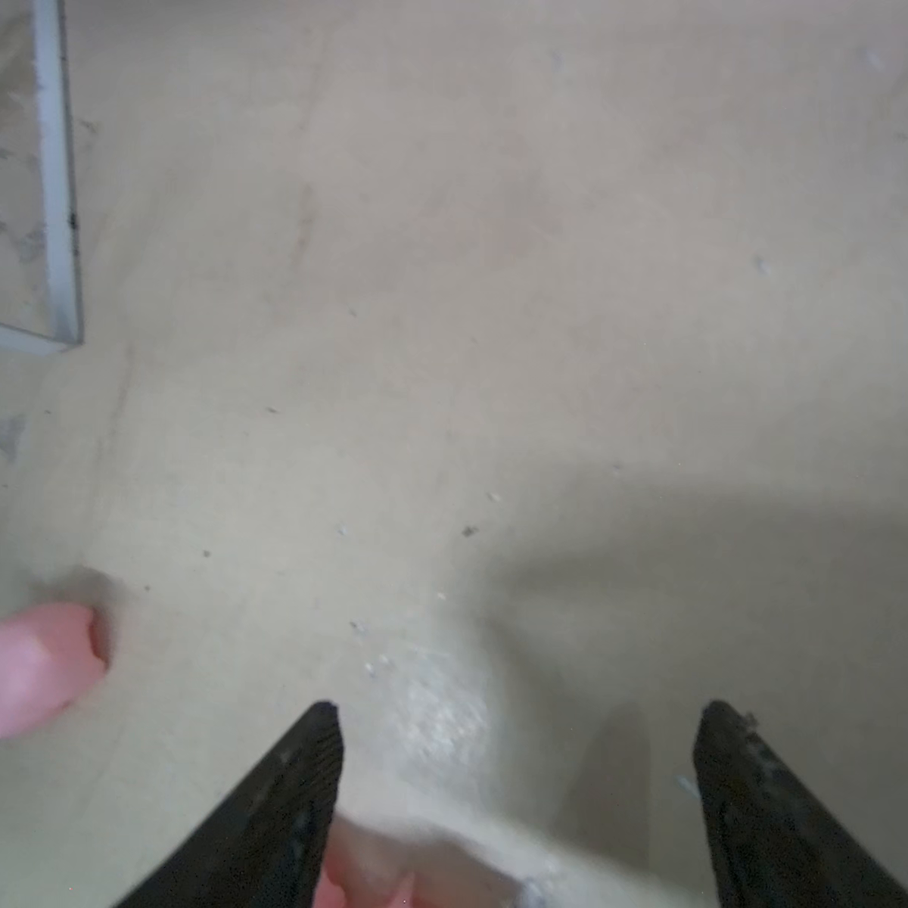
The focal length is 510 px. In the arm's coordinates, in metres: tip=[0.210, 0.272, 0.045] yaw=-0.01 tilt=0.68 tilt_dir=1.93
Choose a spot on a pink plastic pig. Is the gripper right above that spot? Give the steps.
Pink plastic pig: pixel (10, 673)
Where the gripper would land: (552, 689)
Offset right in the image ≈ -0.148 m
Offset up in the image ≈ 0.001 m
Image right, in the arm's axes = (cos(yaw), sin(yaw)) = (cos(-0.01), sin(-0.01)) = (1.000, -0.010)
Image up, in the arm's axes = (-sin(yaw), cos(yaw)) = (0.010, 1.000)
Move = offset right × image right + offset up × image up = -0.148 × (1.000, -0.010) + 0.001 × (0.010, 1.000) = (-0.148, 0.002) m
Goal = tip + move = (0.210, 0.272) + (-0.148, 0.002) = (0.062, 0.274) m
Distance to move = √((-0.148)² + 0.002²) = 0.148 m
Lined up (within 0.02 m)? 0.148 ≥ 0.02, so no
